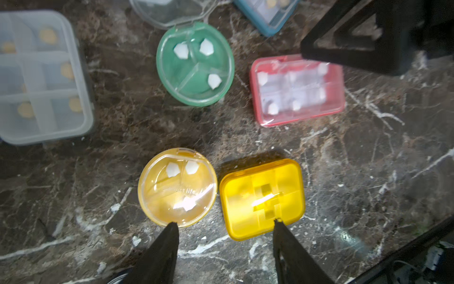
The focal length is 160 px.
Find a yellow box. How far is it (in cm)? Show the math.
Location: (262, 192)
Edges: (223, 210), (303, 188)
Size in pixels = sqrt((303 - 223)^2 + (210 - 188)^2) = 83 px
Real size ≈ 9.7 cm
Depth = focal length * real size / size in pixels = 160 * 9.7 / 83 = 18.7 cm
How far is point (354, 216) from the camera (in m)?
0.23
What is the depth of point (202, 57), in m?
0.17
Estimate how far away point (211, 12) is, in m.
0.17
